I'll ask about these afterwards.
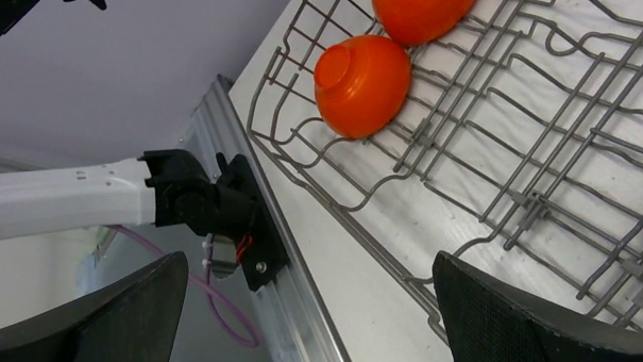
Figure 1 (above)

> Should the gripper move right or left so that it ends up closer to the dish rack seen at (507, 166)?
right
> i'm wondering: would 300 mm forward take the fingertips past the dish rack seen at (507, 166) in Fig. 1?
yep
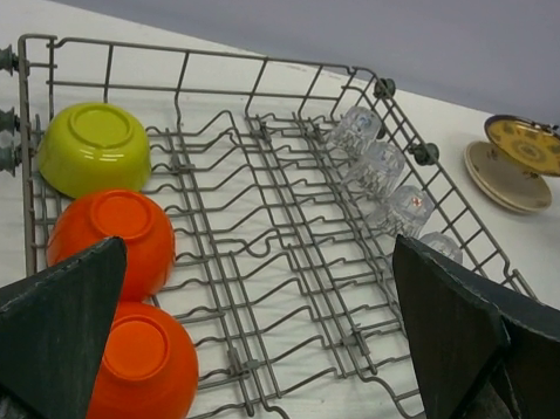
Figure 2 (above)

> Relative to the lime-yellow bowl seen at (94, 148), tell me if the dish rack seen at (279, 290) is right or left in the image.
right
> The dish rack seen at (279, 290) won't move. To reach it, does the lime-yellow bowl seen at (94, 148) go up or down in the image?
down
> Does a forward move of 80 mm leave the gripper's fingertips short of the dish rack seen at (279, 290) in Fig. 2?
yep
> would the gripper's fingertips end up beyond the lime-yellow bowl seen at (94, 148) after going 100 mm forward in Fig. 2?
nope
